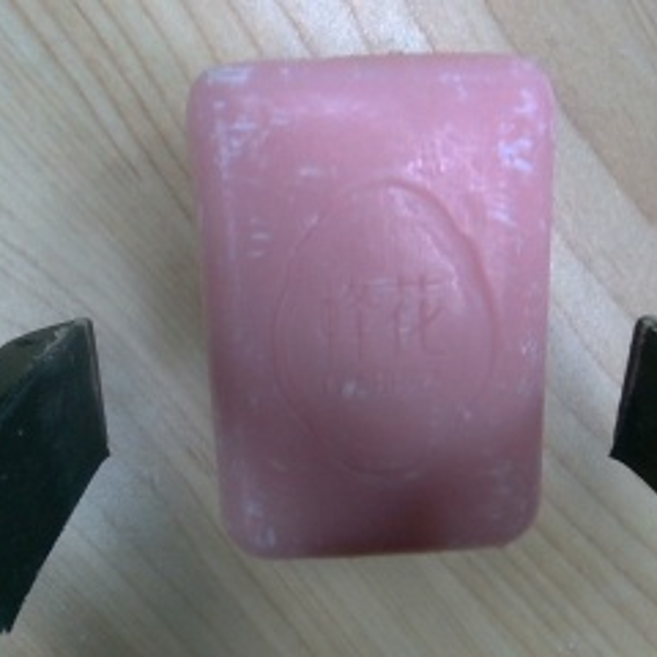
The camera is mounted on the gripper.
<question>Measure the width of the pink soap near <376, 299> from the image.</question>
<answer>4.8 centimeters</answer>
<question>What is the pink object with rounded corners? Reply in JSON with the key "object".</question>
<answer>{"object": "bar of soap"}</answer>
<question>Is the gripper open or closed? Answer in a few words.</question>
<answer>It is open.</answer>
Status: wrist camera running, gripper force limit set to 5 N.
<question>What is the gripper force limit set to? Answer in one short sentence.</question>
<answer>The gripper force limit is set to 5 N.</answer>
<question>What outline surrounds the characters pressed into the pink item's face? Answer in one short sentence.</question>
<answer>An oval outline surrounds the characters.</answer>
<question>Find the depth of the pink soap near <376, 299>.</question>
<answer>8.1 centimeters</answer>
